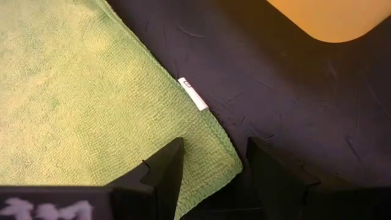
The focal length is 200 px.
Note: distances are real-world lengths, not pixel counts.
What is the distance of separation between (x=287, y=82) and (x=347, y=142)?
1.68 inches

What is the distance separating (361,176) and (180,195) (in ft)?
0.300

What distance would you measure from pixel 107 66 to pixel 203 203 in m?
0.118

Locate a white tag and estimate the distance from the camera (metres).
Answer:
(192,95), 0.124 metres

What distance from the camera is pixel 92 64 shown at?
6.01 inches

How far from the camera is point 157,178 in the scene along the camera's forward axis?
60mm

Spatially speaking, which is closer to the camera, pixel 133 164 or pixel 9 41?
pixel 133 164

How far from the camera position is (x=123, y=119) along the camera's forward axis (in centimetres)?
13.5

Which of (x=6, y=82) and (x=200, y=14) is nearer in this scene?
(x=200, y=14)

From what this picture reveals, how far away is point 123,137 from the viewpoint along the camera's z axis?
0.433 feet

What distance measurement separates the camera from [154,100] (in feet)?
0.427

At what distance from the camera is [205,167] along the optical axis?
112mm

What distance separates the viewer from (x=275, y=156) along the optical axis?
77mm

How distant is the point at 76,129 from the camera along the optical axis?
14.4cm

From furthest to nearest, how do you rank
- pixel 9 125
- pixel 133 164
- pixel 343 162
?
pixel 9 125
pixel 133 164
pixel 343 162

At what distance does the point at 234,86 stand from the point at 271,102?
0.077ft

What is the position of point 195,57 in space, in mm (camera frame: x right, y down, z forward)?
(-1, -37, 133)

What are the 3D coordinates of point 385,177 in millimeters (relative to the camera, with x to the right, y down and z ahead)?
(87, 30, 90)
